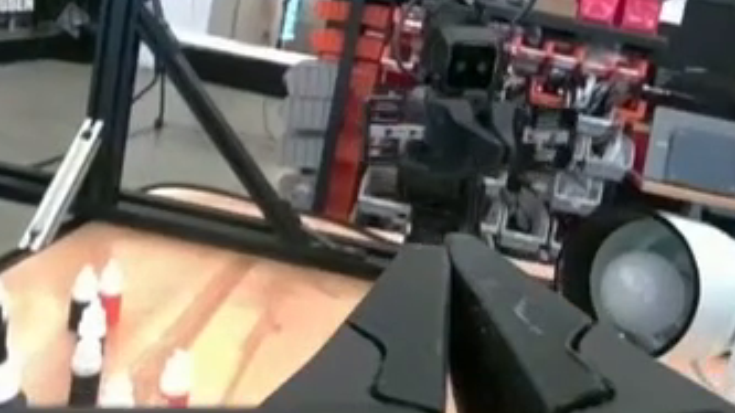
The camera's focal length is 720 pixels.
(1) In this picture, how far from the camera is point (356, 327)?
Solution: about 75 millimeters
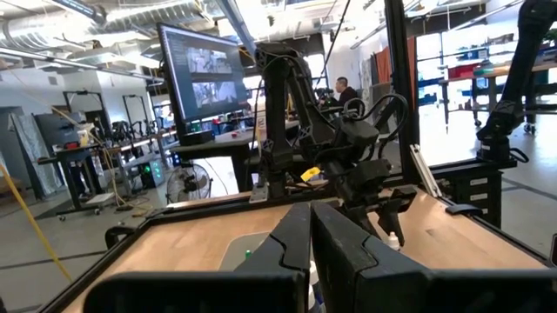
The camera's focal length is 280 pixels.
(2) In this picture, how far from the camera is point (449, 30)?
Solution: about 4463 millimeters
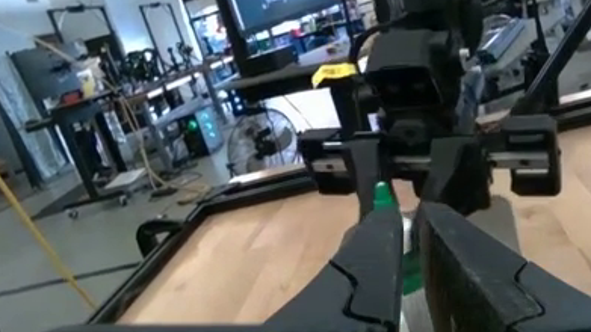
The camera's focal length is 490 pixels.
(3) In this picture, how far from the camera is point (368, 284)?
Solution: about 69 millimeters
